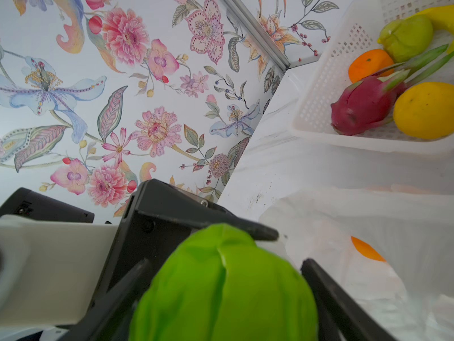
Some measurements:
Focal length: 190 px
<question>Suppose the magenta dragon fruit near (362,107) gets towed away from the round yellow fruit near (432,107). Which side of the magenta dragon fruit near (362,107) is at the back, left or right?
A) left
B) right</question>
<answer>B) right</answer>
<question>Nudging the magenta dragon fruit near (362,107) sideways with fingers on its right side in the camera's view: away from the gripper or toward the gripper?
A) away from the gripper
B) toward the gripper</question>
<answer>B) toward the gripper</answer>
